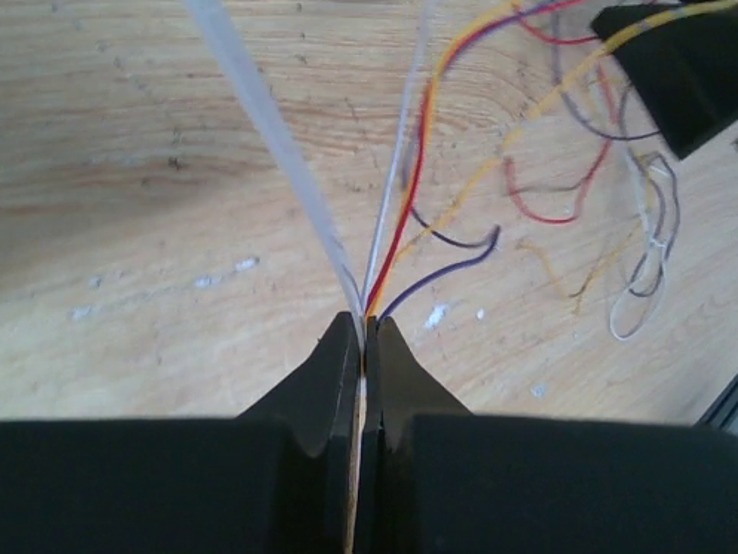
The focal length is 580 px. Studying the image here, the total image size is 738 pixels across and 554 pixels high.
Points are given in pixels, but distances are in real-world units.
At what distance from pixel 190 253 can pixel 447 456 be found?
0.540 ft

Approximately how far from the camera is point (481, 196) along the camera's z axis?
0.284 meters

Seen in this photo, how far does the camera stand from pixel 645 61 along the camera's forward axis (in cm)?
26.3

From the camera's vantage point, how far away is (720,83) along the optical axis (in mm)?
240

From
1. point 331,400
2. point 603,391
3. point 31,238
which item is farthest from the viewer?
point 603,391

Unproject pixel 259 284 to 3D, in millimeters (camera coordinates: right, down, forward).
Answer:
(-39, 3, 204)

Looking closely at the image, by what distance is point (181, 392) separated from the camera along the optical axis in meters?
0.190

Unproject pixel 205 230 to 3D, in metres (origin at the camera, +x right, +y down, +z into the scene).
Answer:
(-0.053, -0.015, 0.187)

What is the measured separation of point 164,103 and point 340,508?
0.495 ft

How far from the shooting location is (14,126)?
0.145 m

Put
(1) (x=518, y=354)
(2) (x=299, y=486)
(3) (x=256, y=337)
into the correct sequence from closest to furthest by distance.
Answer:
(2) (x=299, y=486) → (3) (x=256, y=337) → (1) (x=518, y=354)

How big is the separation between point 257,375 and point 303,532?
0.542ft

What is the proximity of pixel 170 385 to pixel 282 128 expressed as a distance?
9.4 centimetres

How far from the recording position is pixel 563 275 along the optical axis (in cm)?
35.1

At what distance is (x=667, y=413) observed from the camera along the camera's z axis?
515mm

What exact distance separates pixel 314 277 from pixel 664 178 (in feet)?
1.082

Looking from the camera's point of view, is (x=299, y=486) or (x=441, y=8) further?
(x=441, y=8)

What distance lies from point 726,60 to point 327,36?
0.164 metres

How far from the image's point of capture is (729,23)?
0.755 ft

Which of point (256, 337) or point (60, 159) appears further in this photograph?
point (256, 337)

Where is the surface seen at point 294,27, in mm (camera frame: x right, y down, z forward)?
(-26, -86, 197)

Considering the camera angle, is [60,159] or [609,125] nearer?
[60,159]

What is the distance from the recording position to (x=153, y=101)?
168 millimetres
